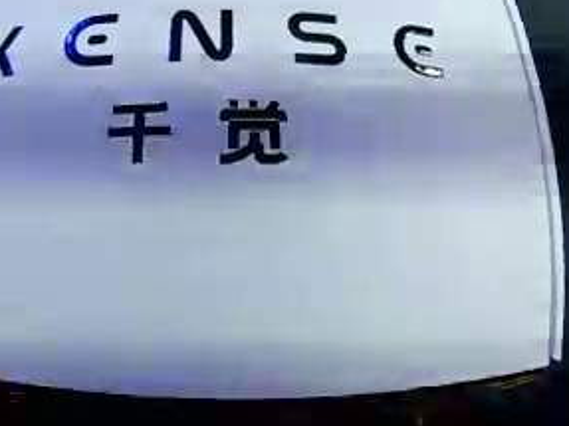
At what distance from the camera does the box lid at column 207, row 222 appear in metres? Just the number.
0.079
Tell me the distance from the viewpoint to the spot at pixel column 137, row 296. Measure in metres. Just the number.
0.074
How far off is the spot at pixel column 318, row 246 from whoever took this picture in metres? Just the number.
0.081
Report the depth value at the spot at pixel column 161, row 203. Measure in metres. Just the number.
0.078
Camera distance of the spot at pixel column 294, row 46 in metres? Just the number.
0.089
